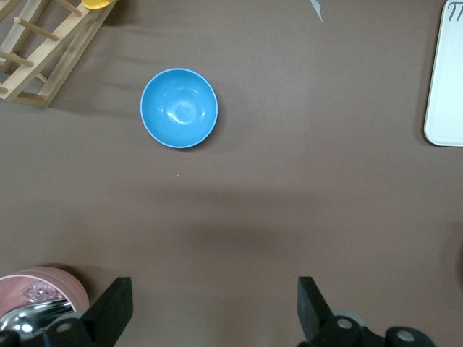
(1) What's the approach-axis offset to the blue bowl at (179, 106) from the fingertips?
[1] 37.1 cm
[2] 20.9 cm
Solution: 1
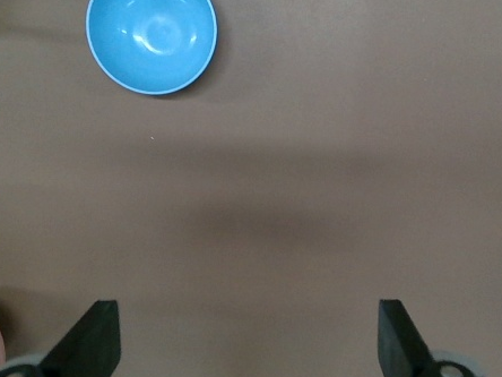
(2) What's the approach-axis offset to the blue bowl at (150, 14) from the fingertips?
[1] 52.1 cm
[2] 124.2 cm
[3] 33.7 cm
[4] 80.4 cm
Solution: 3
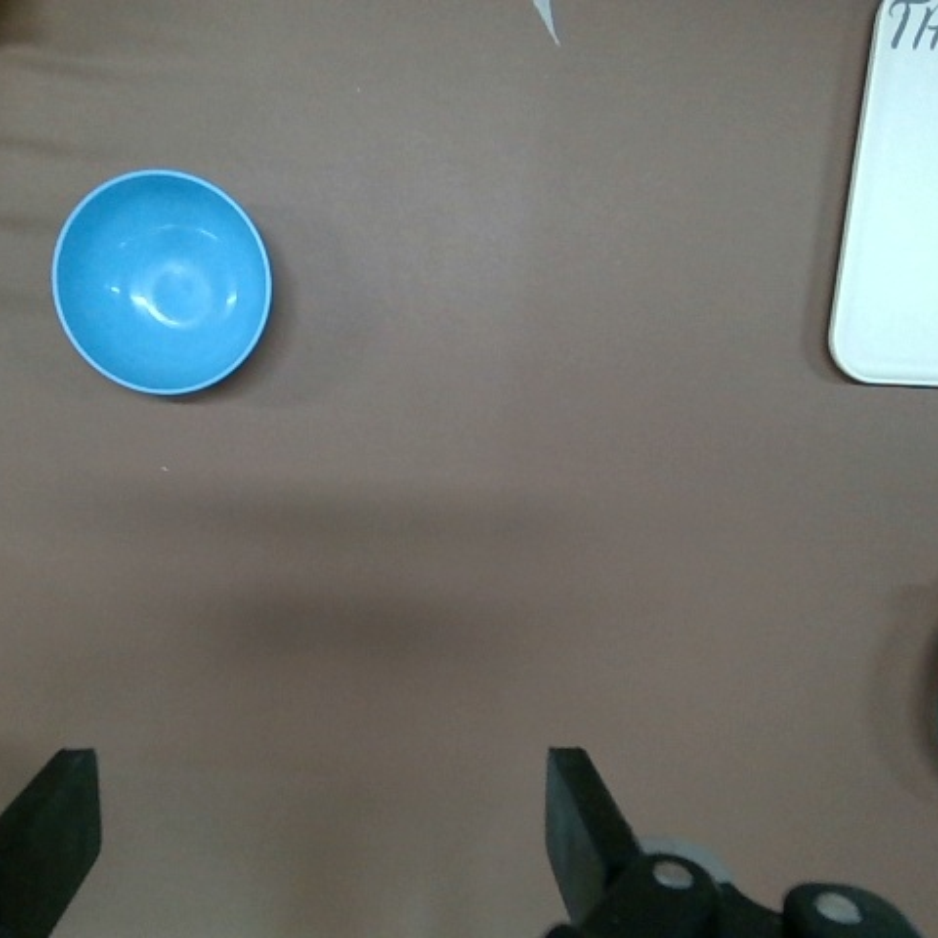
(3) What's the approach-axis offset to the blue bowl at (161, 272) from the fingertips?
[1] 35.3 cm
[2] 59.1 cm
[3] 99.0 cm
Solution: 1
